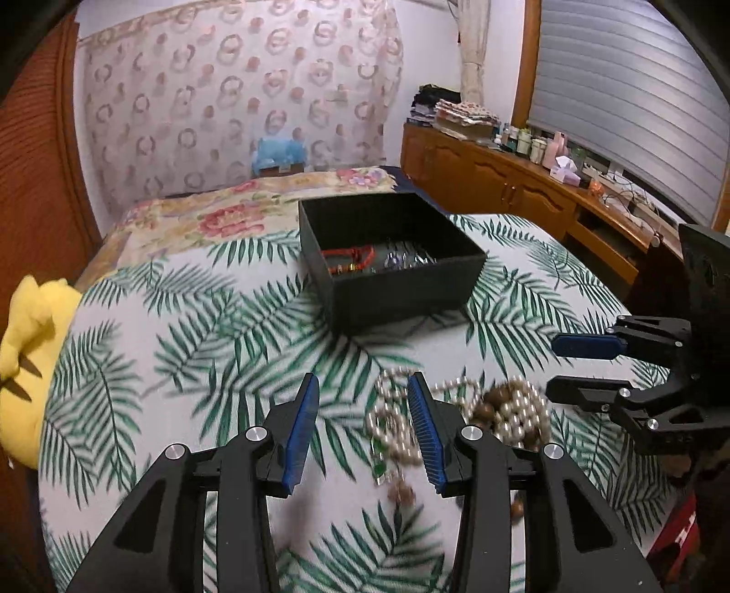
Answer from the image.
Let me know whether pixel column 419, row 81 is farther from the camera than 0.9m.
Yes
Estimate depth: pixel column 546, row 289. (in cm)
27.9cm
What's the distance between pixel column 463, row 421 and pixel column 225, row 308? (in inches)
8.3in
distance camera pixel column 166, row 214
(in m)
0.952m
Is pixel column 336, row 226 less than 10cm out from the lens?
No
